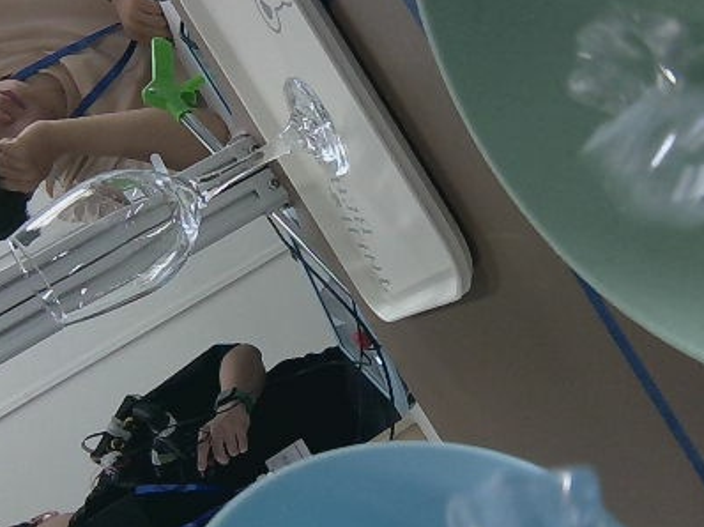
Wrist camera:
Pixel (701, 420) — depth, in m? About 0.301 m
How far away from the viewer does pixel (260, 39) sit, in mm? About 537 mm
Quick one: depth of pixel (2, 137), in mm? About 1285 mm
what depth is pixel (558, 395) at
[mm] About 414 mm
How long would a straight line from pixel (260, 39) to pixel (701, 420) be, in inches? About 14.3 in
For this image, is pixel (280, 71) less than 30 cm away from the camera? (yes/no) No
